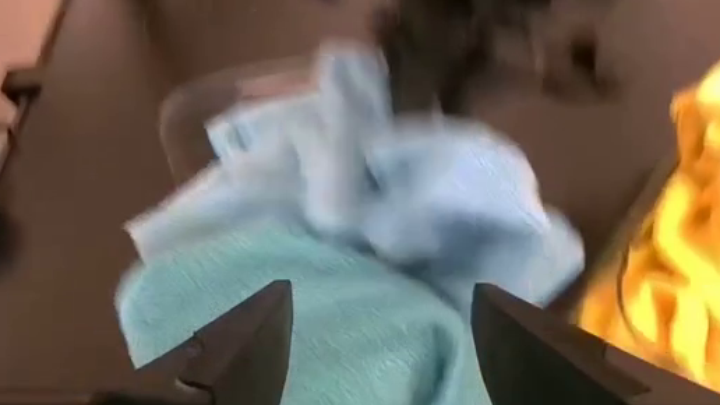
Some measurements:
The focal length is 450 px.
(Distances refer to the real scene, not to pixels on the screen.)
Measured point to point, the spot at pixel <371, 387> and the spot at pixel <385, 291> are 40 millimeters apart.
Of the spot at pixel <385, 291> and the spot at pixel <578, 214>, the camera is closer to the spot at pixel <385, 291>.
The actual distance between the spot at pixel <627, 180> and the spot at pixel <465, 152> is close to 257 millimeters.
